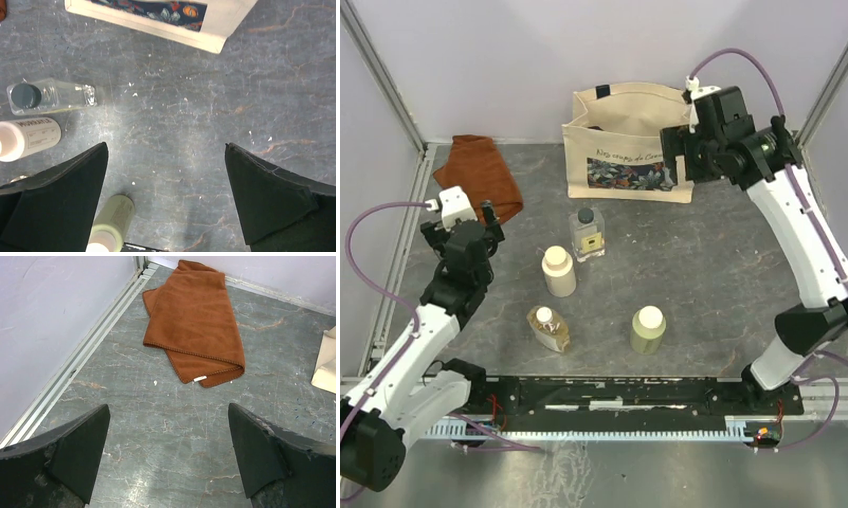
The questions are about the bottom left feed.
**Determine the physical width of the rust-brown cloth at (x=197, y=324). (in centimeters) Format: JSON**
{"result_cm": 20.4}

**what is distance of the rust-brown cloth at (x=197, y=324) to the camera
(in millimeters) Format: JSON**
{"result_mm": 438}

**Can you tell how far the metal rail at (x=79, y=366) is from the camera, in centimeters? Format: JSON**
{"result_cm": 41.1}

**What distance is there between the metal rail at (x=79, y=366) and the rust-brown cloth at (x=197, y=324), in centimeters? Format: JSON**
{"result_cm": 25.9}

